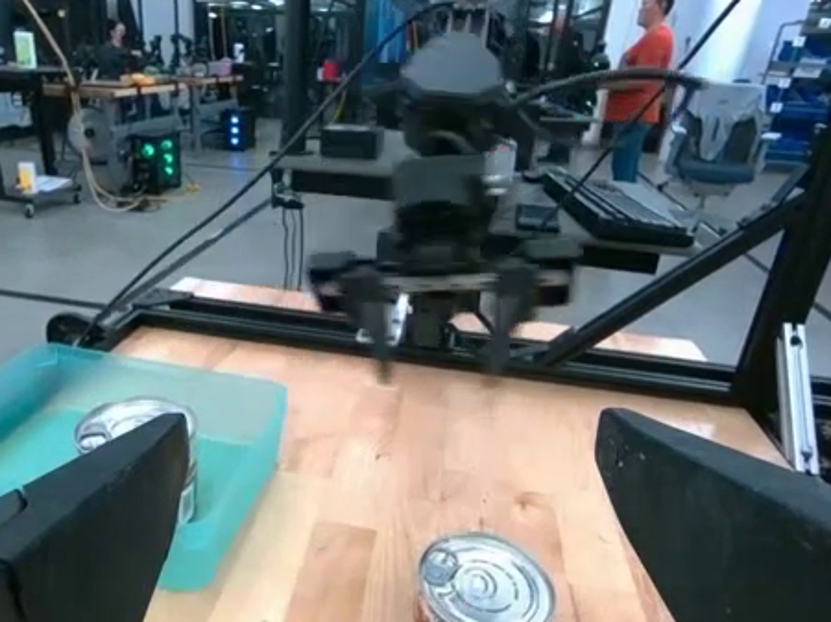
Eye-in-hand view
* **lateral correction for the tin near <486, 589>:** right
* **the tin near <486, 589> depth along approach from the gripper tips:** 20.0 centimeters
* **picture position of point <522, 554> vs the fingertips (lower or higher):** lower
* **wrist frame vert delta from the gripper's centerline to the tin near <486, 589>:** 22.7 centimeters down
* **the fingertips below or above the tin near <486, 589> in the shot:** above
